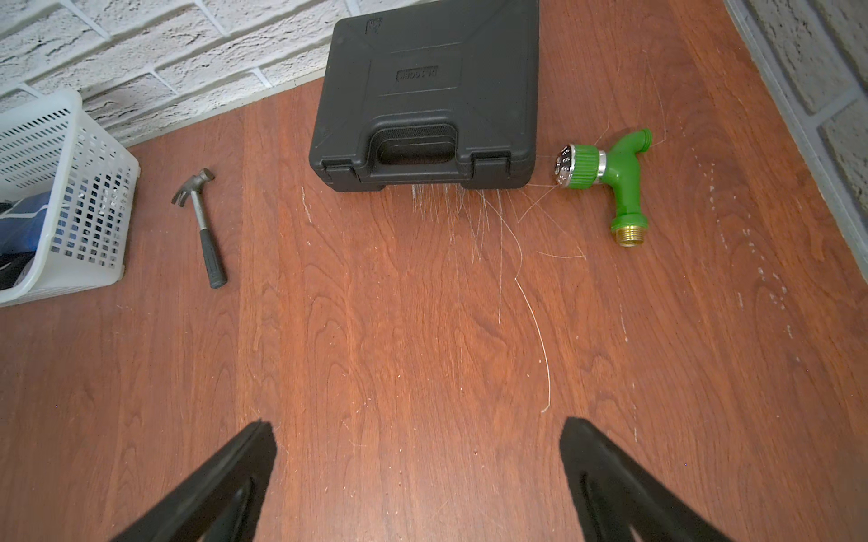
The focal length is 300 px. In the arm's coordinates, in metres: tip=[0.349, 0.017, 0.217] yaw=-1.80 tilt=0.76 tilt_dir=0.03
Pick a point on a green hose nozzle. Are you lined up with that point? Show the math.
Green hose nozzle: at (606, 179)
Going straight down, the gripper lands at: (475, 384)
Offset right in the picture ≈ 0.134 m
Offset up in the picture ≈ 0.179 m
Picture right, in the arm's axes = (cos(yaw), sin(yaw)) = (cos(-1.80), sin(-1.80)) = (-0.227, -0.974)
Picture up, in the arm's axes = (-sin(yaw), cos(yaw)) = (0.974, -0.227)
Move = offset right × picture right + offset up × picture up = 0.134 × (-0.227, -0.974) + 0.179 × (0.974, -0.227) = (0.144, -0.171) m
Goal = tip + move = (0.349, 0.017) + (0.144, -0.171) = (0.493, -0.154) m
Distance to move = √(0.144² + (-0.171)²) = 0.224 m
Lined up (within 0.02 m)? 0.224 ≥ 0.02, so no
